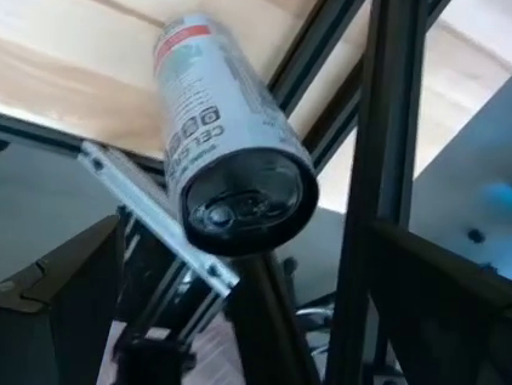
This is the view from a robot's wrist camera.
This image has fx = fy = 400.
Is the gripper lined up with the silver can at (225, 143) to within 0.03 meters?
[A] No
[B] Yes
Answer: [B]
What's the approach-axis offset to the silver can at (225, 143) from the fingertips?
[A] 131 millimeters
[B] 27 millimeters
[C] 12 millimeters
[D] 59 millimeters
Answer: [B]
